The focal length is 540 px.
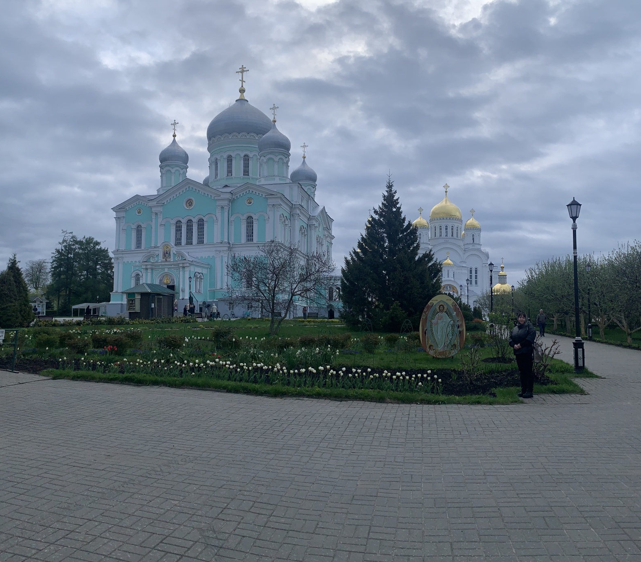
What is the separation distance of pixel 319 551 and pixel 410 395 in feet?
18.2

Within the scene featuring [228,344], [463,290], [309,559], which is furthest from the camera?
[463,290]

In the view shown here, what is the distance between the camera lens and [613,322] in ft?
132

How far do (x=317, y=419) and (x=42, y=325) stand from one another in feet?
88.2

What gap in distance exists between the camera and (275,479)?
506 centimetres

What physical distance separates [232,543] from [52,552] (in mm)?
1163

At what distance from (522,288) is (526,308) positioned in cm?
250

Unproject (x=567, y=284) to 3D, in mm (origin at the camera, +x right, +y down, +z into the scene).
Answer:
(16241, 190, 35131)

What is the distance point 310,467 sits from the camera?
5452mm

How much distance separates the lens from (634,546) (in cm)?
367

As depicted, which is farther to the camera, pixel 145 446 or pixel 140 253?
pixel 140 253

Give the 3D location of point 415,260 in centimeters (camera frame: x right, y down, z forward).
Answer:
(476, -106, 2680)

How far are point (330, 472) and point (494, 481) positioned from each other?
5.02ft

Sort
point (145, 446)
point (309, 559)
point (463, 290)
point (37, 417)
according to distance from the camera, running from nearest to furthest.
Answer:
point (309, 559)
point (145, 446)
point (37, 417)
point (463, 290)

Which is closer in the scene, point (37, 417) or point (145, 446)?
point (145, 446)

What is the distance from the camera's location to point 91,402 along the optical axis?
8.64m

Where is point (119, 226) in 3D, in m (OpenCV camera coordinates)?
(-21.01, -5.74, 56.35)

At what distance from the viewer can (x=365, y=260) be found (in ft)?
89.4

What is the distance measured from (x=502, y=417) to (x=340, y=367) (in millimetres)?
4004

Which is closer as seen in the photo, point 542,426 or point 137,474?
point 137,474

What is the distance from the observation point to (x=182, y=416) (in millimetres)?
7736

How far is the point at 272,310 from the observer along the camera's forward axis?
20761 millimetres

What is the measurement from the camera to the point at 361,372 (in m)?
10.3
